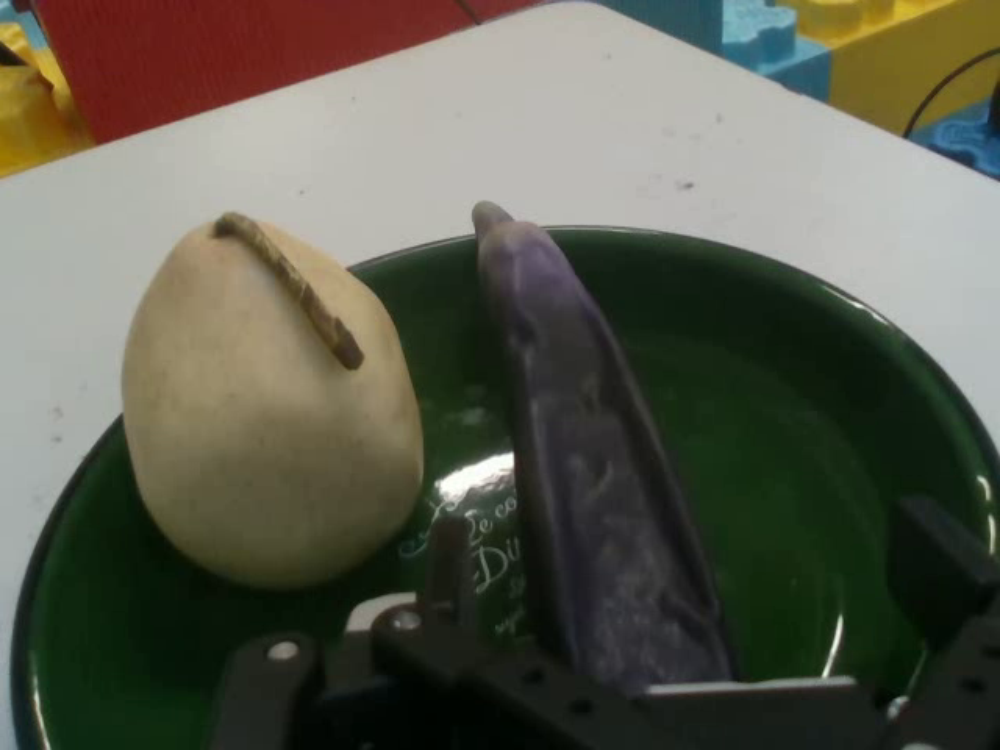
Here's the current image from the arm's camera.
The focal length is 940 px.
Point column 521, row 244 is 0.047 m above the table.
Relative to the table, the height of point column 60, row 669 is 0.029 m.
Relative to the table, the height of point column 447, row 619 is 0.086 m.
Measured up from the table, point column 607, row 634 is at 0.041 m.
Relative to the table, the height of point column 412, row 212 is 0.000 m.
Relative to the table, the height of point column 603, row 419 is 0.040 m.
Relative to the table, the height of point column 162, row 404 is 0.070 m.
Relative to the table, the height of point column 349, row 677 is 0.086 m.
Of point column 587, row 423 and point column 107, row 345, point column 107, row 345 is lower.
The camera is 0.194 m above the table.
